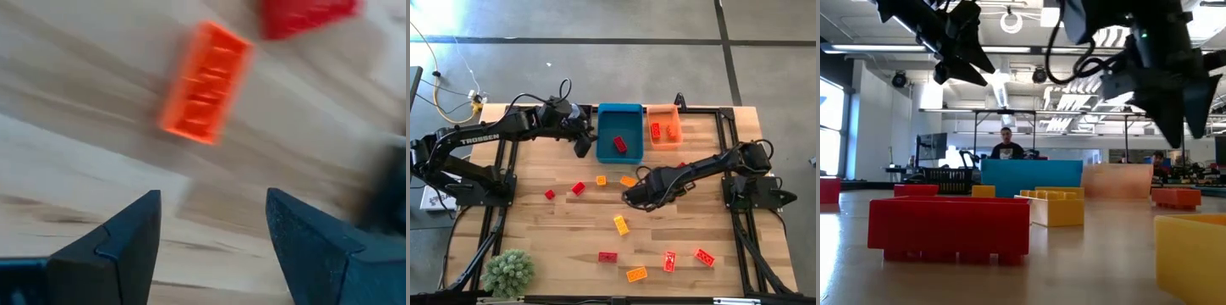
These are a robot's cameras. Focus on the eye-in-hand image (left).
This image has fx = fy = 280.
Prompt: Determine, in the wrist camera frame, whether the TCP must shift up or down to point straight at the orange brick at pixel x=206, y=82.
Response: Up

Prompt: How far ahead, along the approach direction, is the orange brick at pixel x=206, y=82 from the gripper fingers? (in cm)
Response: Approximately 7.0 centimeters

